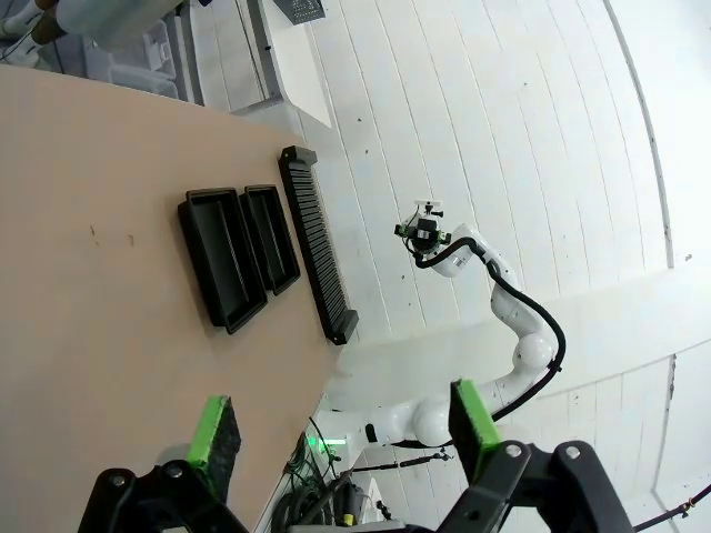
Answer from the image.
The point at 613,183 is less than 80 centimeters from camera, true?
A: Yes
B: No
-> B
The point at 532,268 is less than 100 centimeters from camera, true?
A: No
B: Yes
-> A
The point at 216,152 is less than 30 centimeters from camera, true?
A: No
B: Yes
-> A
